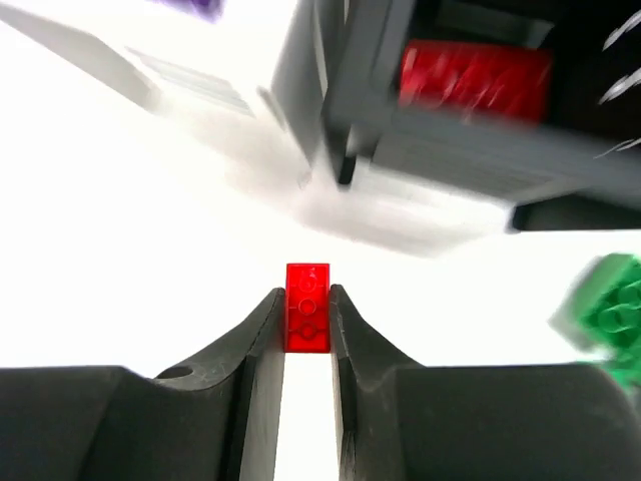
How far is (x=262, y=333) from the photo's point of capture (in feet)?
0.319

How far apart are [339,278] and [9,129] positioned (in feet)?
0.756

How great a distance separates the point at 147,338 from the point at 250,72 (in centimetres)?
19.3

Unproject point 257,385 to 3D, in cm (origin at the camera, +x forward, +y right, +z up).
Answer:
(8.4, -1.4, -3.0)

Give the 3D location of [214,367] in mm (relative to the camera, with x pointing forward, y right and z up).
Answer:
(76, -21, -24)

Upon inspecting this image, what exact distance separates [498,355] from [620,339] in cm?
6.0

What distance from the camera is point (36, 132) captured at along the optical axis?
0.249m

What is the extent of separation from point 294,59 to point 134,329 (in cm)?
19.7

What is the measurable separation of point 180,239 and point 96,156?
2.99 inches

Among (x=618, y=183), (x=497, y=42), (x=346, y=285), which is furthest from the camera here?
(x=346, y=285)

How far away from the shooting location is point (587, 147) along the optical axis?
3.94 inches

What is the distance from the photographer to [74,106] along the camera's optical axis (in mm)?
247

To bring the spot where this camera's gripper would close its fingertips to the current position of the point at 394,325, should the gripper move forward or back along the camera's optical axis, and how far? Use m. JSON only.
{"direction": "forward", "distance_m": 0.082}

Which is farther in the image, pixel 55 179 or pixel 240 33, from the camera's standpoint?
pixel 55 179

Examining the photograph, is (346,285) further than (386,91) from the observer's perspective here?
Yes

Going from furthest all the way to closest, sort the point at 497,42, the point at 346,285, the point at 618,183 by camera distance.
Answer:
the point at 346,285 → the point at 497,42 → the point at 618,183

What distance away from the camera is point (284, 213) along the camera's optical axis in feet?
0.774

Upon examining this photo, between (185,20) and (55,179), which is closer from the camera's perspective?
(185,20)

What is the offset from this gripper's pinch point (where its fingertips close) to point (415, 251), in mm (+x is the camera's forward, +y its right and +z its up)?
(80, 59, 15)

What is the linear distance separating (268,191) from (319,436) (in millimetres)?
149

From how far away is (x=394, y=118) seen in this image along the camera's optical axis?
0.337 ft

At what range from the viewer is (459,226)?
0.227 metres

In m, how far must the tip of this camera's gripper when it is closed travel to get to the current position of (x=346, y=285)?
0.086

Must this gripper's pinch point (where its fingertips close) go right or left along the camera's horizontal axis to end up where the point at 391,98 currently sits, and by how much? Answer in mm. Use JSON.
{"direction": "right", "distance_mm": 23}

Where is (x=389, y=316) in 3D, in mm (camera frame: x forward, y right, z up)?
(231, 39, -42)

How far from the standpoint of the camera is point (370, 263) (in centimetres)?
23.2

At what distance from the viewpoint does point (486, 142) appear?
10.1 centimetres
